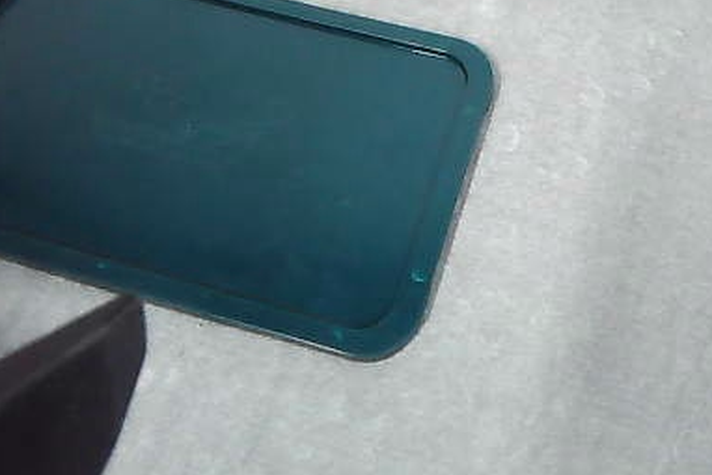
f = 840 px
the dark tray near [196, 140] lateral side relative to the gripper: left
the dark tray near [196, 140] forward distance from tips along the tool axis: 0.264 meters
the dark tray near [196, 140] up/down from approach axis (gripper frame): 0.083 meters down
